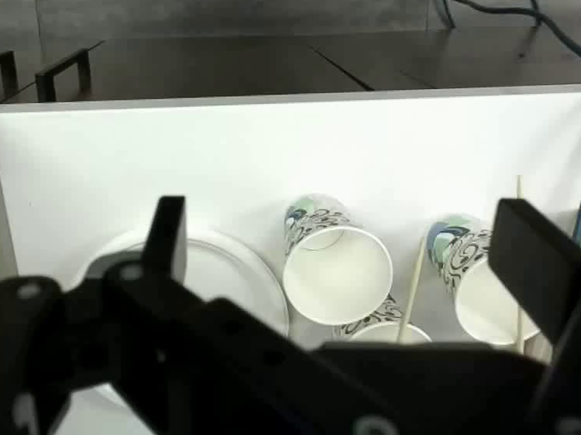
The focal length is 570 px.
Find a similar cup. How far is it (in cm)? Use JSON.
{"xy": [338, 271], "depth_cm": 52.4}
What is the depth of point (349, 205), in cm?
55.6
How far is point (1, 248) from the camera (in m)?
0.534
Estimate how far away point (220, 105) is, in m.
0.526
